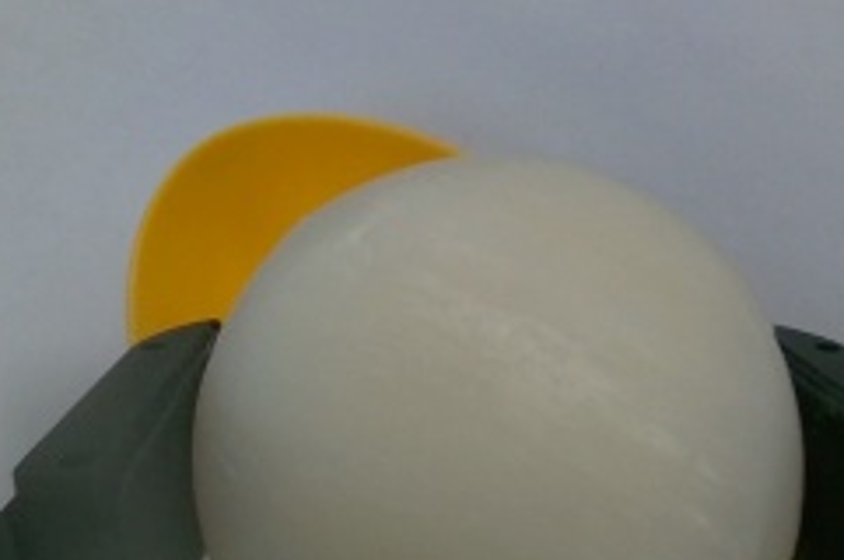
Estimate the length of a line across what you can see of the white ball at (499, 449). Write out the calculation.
Actual size ≈ 6.0 cm
Endpoints: (197, 449), (800, 449)
Size in pixels = 800 - 197 = 603 px
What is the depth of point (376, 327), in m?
0.070
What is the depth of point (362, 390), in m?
0.068
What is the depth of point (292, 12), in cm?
21.6
